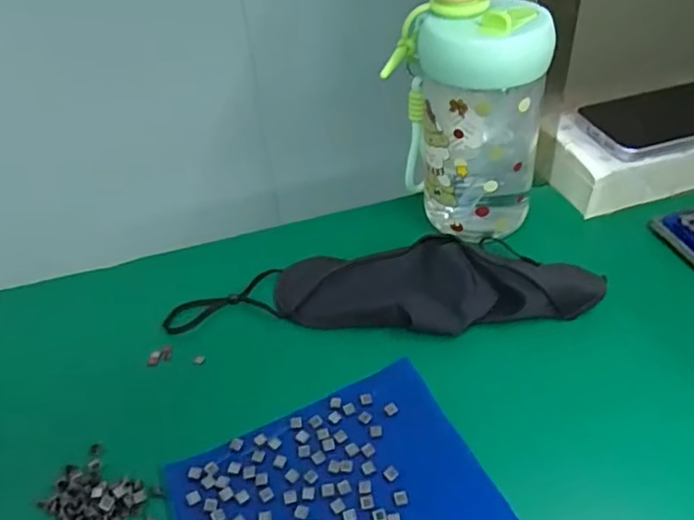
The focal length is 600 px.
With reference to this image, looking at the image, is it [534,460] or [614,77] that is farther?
[614,77]

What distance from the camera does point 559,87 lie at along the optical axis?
43.5 cm

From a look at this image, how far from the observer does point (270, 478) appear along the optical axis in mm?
326

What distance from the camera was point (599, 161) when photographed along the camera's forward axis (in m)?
0.457

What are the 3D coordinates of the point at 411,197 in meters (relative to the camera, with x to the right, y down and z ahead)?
(0.056, -0.054, 0.512)

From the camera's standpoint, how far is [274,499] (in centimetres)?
31.7

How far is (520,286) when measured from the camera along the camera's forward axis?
38.5cm

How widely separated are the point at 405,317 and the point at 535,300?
0.083 metres

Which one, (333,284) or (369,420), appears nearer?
(369,420)

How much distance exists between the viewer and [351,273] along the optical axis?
397 millimetres

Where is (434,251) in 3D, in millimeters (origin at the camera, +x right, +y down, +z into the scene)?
(60, -6, 404)

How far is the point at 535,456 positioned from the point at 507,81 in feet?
0.778

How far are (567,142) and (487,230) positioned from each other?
0.320ft

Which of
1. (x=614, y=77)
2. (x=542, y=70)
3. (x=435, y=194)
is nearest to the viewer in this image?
(x=542, y=70)

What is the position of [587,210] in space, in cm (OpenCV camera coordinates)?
(19.0, -4.0, 46.6)

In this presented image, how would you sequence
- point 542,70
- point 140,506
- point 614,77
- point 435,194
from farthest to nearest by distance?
point 614,77 → point 435,194 → point 542,70 → point 140,506

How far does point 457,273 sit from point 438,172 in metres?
0.077

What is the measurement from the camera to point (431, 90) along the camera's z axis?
38.9 centimetres

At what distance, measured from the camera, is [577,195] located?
475mm

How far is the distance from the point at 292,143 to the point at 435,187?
0.392 m

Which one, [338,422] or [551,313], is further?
[551,313]

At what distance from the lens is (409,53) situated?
0.412 metres

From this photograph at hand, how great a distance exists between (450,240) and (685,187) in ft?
0.750
